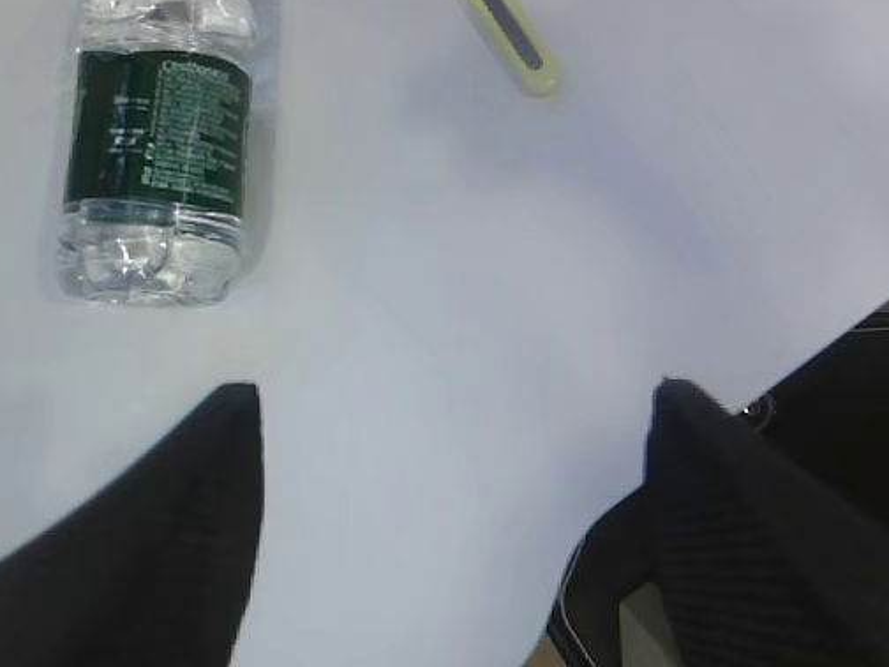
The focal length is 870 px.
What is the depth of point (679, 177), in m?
0.335
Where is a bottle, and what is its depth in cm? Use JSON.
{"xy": [177, 53], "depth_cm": 29.4}
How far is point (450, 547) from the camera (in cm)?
31.3
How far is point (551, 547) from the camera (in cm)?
31.1
